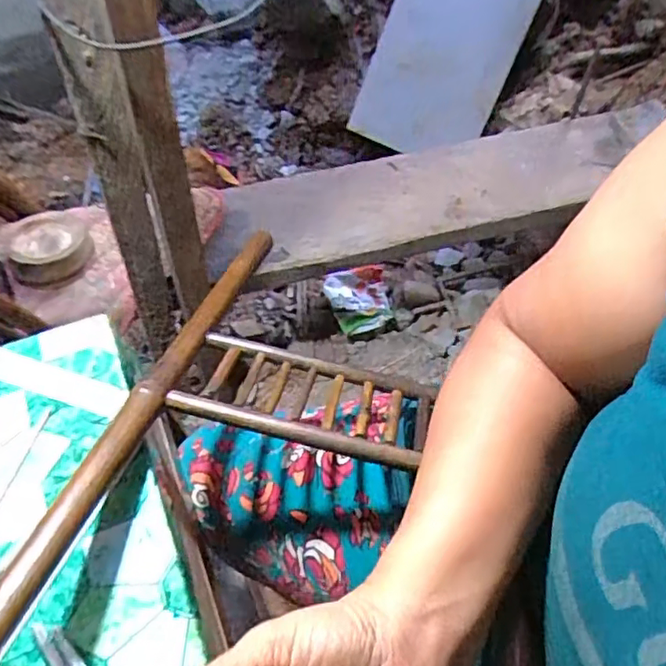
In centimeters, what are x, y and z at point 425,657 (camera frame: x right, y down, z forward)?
(3.9, 13.7, 24.0)

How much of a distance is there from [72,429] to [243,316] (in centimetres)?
69.8

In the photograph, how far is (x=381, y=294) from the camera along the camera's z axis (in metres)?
1.11

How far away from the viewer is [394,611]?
0.825 ft

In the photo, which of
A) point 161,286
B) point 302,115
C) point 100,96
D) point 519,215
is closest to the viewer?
point 100,96

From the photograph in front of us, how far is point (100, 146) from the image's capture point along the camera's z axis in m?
0.60

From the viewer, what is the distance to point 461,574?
10.67 inches

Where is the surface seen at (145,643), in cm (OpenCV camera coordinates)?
(-11.0, 18.3, 34.4)

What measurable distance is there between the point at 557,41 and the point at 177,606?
4.072ft

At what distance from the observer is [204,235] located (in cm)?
85.2

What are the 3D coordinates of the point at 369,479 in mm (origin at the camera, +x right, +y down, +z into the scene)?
(29, 115, 457)

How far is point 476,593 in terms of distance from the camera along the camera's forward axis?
269 millimetres

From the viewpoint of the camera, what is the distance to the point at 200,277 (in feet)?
2.52

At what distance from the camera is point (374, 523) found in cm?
44.7

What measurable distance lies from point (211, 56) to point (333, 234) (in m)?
0.63

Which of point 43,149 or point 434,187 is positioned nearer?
point 434,187

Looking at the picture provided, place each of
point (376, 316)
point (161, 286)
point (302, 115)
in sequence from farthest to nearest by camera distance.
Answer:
point (302, 115) → point (376, 316) → point (161, 286)

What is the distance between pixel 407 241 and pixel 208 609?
0.61 m

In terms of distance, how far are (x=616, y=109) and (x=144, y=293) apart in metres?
0.89

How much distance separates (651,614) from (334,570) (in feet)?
0.93

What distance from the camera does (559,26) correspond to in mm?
1225

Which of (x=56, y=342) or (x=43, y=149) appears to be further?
(x=43, y=149)

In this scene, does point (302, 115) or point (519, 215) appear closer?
point (519, 215)
